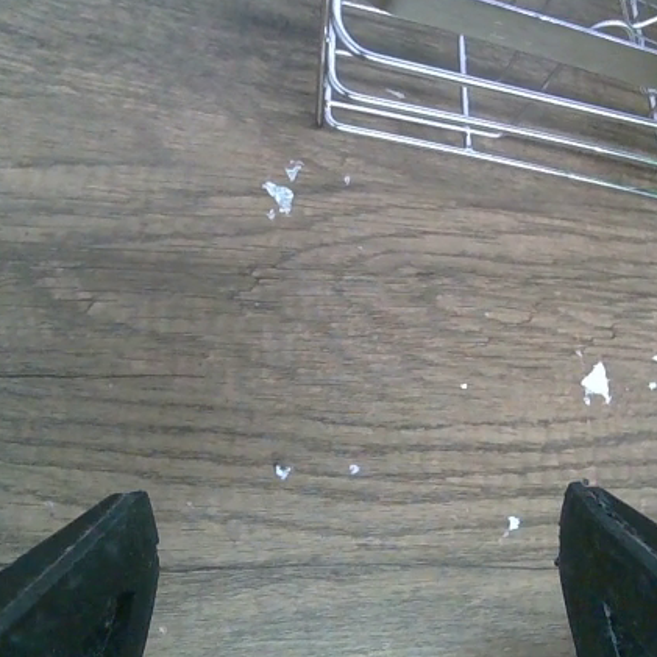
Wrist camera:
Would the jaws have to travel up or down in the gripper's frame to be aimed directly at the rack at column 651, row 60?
Up.
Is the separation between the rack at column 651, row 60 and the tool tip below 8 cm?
Nope.
